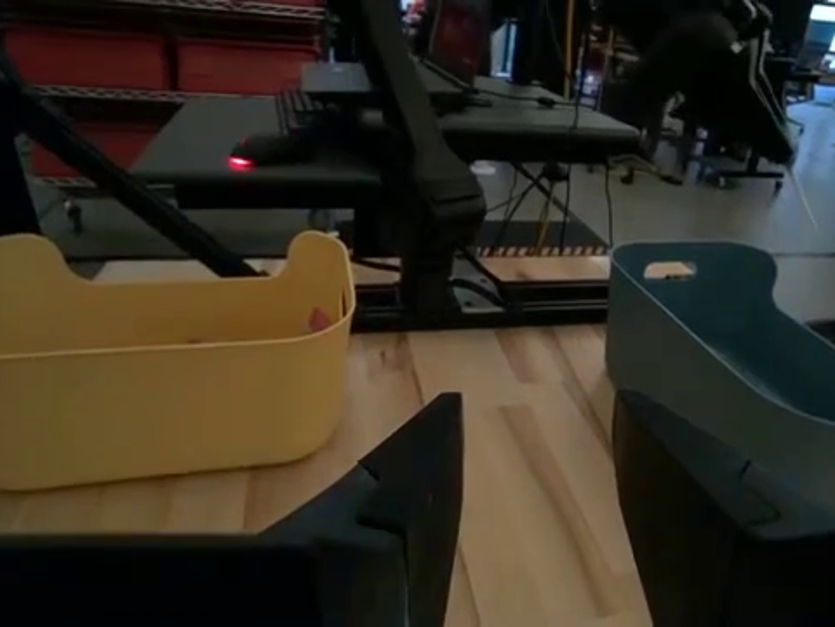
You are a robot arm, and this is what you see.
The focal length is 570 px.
The axial distance from the jaws to the teal bin at column 808, row 438 is 0.193 m.
In the tool frame, the up-or-down offset from the tool line to the teal bin at column 808, row 438 is 0.130 m down.
The estimated depth of the yellow bin at column 101, row 382 from the camera is 0.331 m.
For the fingers to line up with the yellow bin at column 101, row 382, the hand should shift 0.229 m left.
The sideways correction needed to align the end effector with the teal bin at column 808, row 438 is 0.189 m right.
